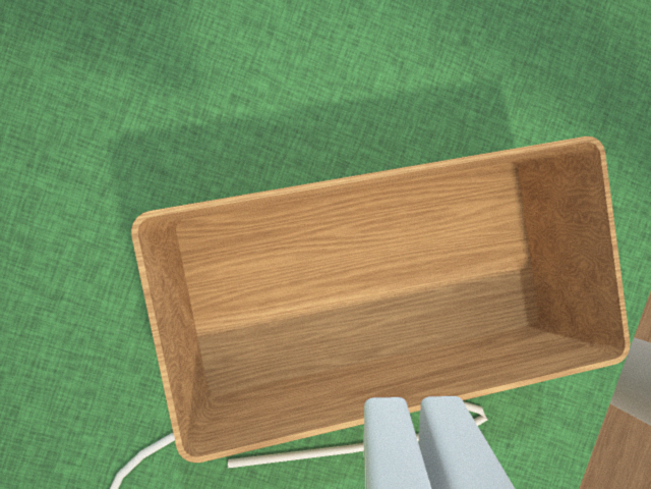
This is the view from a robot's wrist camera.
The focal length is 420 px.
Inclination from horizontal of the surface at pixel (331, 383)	90 deg
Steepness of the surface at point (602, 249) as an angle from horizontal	90 deg
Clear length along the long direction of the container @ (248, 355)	0.266 m
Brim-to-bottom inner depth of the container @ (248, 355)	0.085 m
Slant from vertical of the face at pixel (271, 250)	90 deg
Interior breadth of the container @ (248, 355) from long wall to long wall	0.132 m
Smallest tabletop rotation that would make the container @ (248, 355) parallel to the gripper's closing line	9 deg
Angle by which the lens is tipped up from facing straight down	7 deg
